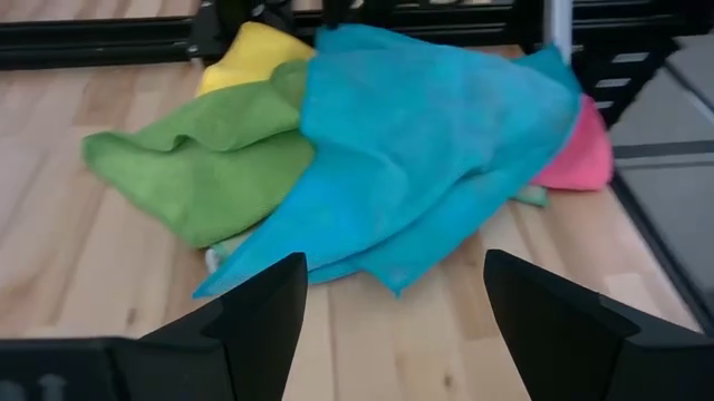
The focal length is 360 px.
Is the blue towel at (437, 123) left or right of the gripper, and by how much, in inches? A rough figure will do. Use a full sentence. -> The lateral move that lines the hand up with the blue towel at (437, 123) is 2 in to the right.
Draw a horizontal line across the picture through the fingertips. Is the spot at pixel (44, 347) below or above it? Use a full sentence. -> In the picture, the spot at pixel (44, 347) is below the fingertips.
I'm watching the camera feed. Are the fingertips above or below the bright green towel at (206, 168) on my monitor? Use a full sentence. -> The fingertips appear below the bright green towel at (206, 168) in the photo.
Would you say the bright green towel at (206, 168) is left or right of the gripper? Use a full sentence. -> To reach the bright green towel at (206, 168), the hand has to go left.
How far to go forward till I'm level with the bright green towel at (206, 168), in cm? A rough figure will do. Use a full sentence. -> The forward offset of the bright green towel at (206, 168) from the gripper's fingertips along the approach axis is 20 cm.
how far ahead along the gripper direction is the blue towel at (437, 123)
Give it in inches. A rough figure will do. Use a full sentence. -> Measured along the approach axis, the fingertips are short of the blue towel at (437, 123) by 9 in.
